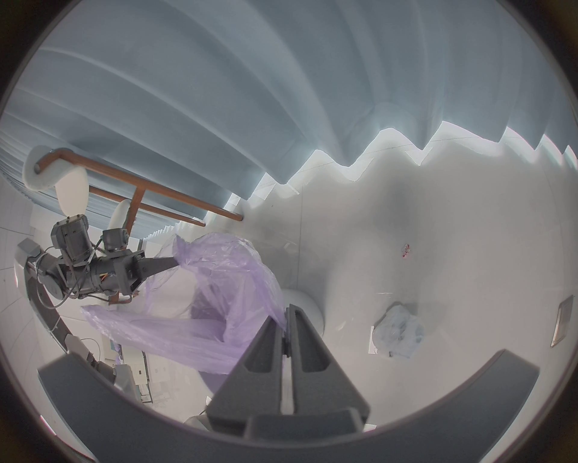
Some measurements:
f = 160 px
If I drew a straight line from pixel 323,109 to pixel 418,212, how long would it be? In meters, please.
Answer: 0.291 m
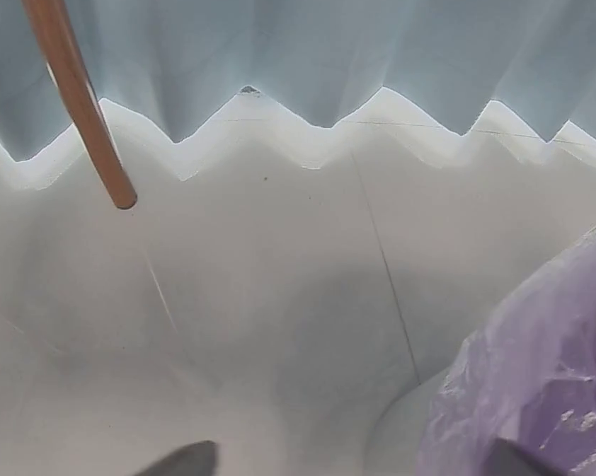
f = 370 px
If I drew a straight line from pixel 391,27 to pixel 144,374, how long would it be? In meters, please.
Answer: 0.464 m
